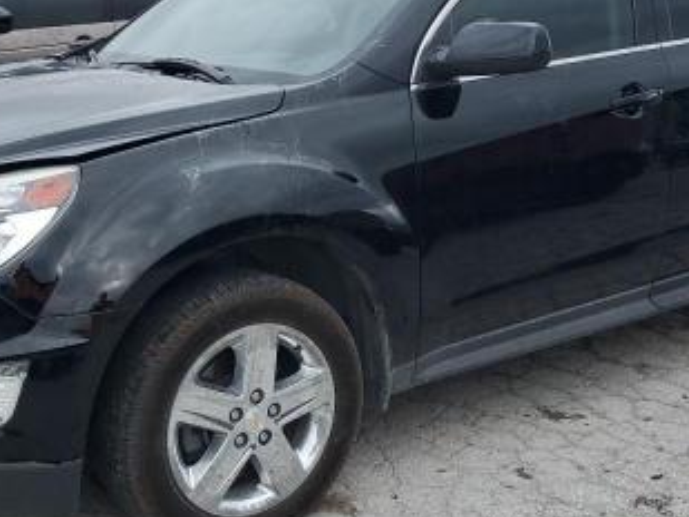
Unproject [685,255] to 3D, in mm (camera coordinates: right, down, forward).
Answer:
(1254, -12, 4026)

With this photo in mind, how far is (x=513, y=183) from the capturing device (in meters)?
3.39

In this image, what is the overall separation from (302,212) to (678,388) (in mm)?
1950

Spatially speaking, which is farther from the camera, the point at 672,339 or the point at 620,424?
the point at 672,339

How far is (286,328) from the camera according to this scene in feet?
9.53

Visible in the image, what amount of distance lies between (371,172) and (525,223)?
0.63 metres

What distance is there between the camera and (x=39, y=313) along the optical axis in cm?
254

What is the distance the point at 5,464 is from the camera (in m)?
2.58

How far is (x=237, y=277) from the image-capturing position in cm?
284

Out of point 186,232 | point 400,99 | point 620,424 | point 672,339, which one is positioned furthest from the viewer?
point 672,339

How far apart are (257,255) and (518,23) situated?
1048 millimetres

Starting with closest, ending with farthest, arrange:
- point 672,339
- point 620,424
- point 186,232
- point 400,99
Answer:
point 186,232 → point 400,99 → point 620,424 → point 672,339

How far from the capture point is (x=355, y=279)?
309cm

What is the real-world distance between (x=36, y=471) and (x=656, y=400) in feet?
7.75

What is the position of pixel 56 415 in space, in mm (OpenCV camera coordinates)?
(-688, 376, 2586)

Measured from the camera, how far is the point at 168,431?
2.74m

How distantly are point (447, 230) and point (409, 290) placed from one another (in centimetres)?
22

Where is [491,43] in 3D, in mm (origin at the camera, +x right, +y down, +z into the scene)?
(416, -609, 3092)

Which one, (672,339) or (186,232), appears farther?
(672,339)

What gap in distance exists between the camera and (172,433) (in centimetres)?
276

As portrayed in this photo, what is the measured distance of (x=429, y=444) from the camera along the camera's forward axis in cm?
367

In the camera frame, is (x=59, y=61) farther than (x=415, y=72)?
Yes

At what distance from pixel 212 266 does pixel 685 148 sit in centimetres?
189
